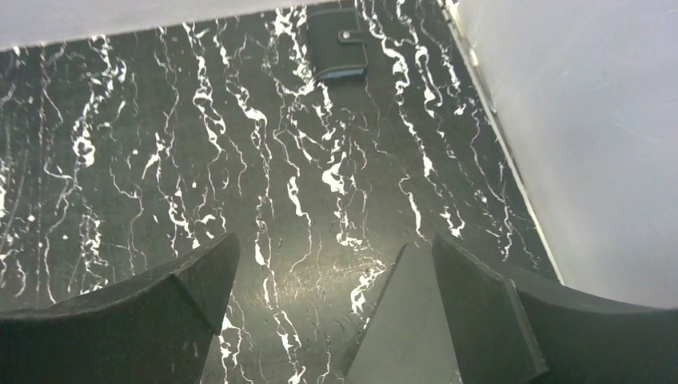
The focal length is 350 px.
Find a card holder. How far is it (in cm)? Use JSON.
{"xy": [337, 52], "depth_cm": 48.4}
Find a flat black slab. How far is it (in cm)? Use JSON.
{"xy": [400, 320], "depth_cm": 37.2}
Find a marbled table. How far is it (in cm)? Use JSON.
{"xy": [160, 120], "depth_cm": 45.6}
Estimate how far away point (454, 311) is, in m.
0.12
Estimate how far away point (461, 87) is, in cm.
50.3
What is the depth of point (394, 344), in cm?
36.5
